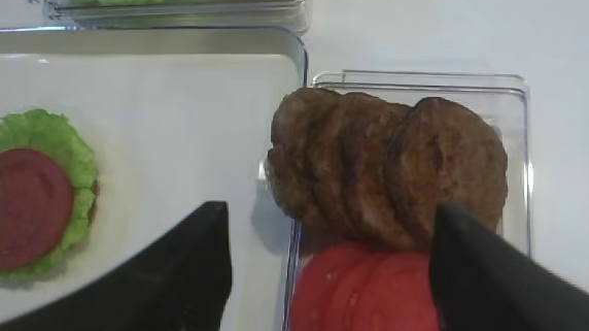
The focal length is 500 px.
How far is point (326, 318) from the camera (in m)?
0.276
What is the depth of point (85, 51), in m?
0.404
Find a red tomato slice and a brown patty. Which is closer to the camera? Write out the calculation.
Red tomato slice: pixel (35, 187), depth ≈ 34.1 cm
Brown patty: pixel (445, 154), depth ≈ 29.9 cm
Comparison: 29.9 < 34.1
Closer: brown patty
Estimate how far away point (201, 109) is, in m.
0.377
